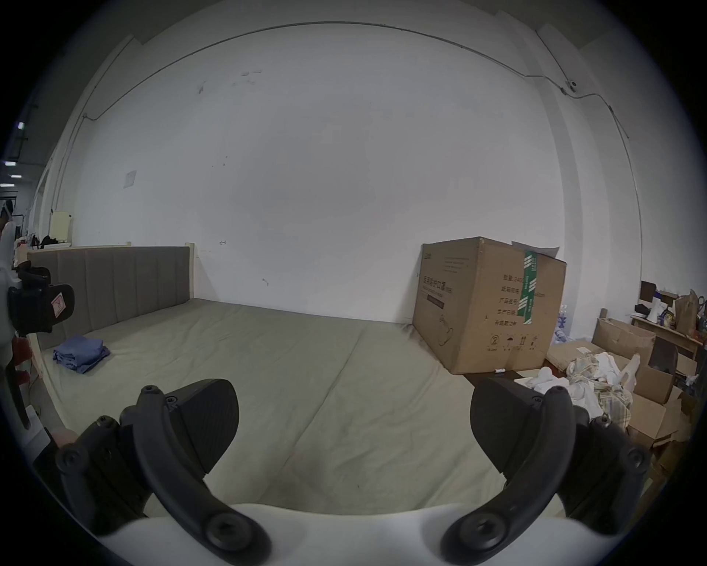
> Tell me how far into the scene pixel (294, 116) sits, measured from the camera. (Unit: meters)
About 1.084 meters.
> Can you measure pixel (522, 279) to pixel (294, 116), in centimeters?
About 158.4 centimeters.
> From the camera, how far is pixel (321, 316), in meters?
About 1.216 meters.
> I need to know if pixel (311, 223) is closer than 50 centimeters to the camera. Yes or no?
No.
